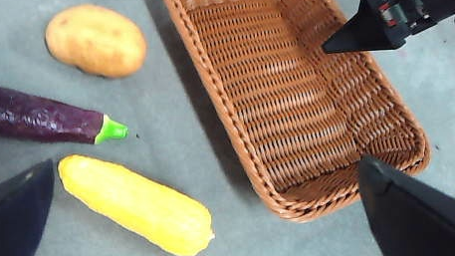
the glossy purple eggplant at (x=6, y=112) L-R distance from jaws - left by 16.2 centimetres
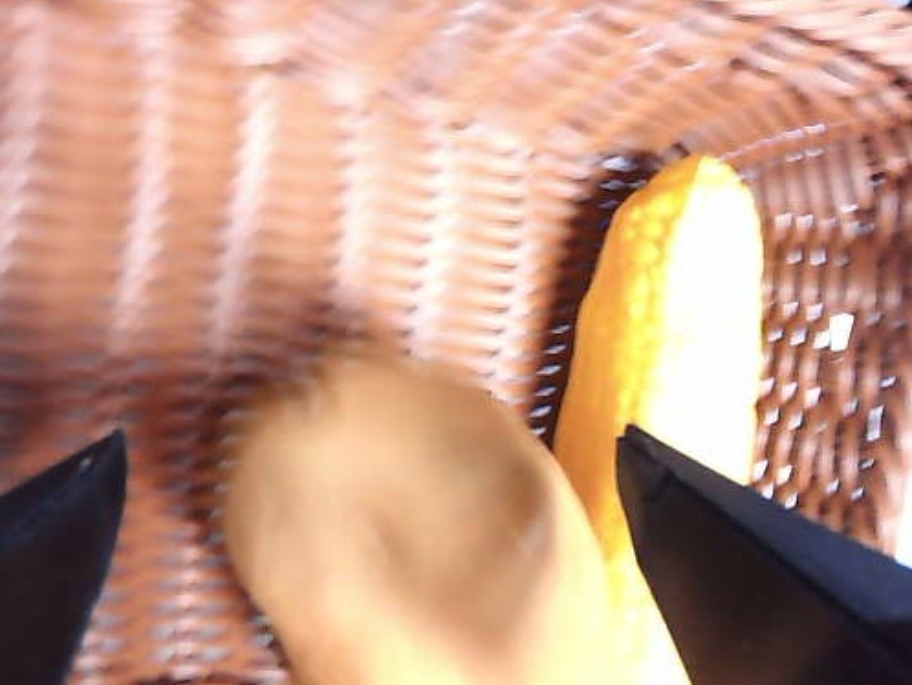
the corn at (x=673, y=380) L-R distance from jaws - right by 6.8 centimetres
